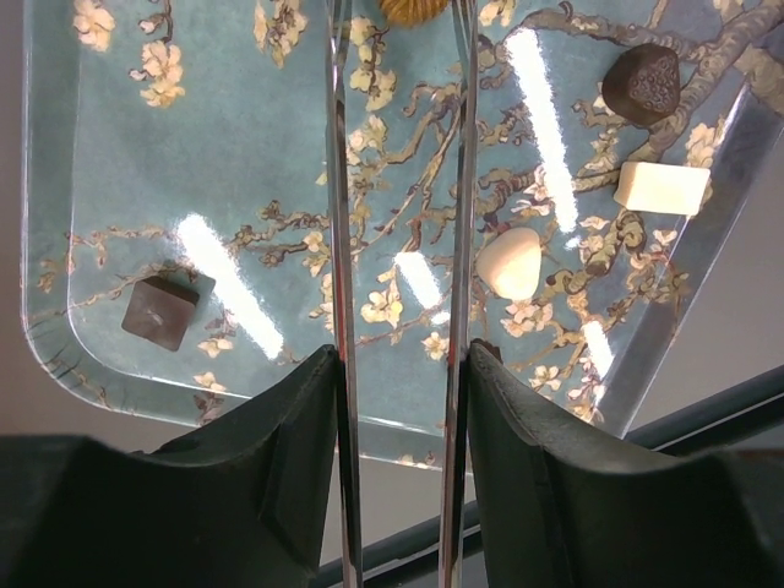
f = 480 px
**Question:** Does the small brown rectangular chocolate at column 162, row 306 measure less than 1.2 centimetres from side to side? (yes/no)
**Answer:** no

